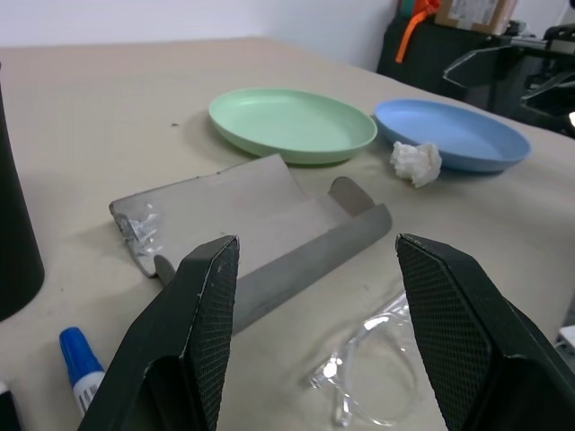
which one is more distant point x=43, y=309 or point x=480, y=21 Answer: Point x=480, y=21
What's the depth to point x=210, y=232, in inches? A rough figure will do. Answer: 10 in
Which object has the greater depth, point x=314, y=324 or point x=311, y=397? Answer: Point x=314, y=324
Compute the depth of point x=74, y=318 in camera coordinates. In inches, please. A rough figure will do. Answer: 7 in
